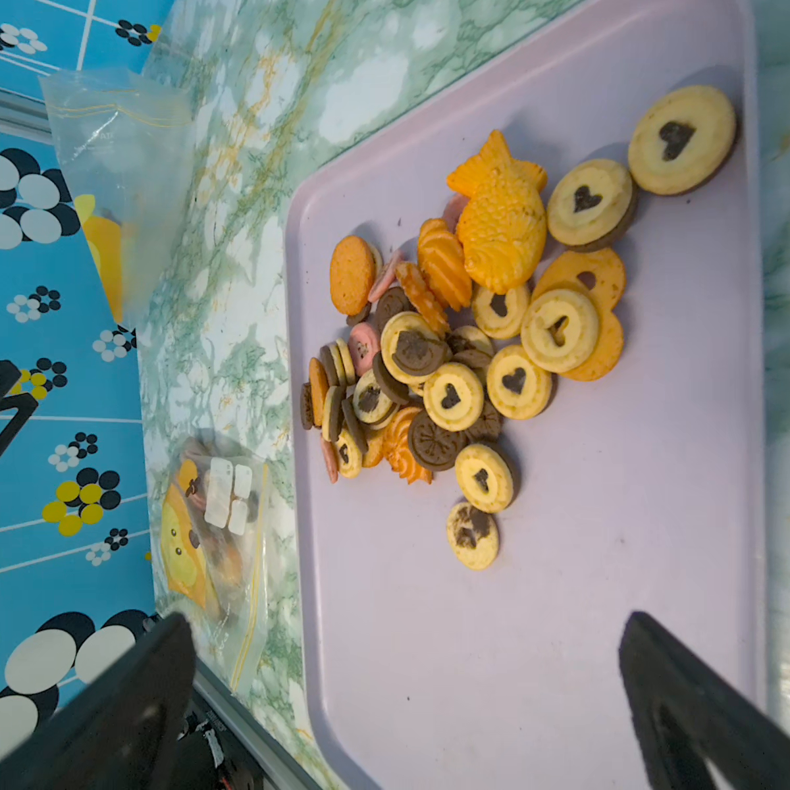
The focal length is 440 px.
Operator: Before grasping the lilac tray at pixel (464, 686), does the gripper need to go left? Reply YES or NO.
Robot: NO
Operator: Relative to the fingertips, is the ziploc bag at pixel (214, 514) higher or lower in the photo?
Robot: higher
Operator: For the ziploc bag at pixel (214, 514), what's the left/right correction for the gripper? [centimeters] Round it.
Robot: left 17 cm
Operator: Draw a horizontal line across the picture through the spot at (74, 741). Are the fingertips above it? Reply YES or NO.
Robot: YES
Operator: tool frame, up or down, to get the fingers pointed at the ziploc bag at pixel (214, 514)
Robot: down
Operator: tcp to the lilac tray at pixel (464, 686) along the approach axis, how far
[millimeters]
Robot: 76 mm
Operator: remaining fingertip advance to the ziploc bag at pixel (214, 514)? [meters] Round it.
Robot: 0.25 m
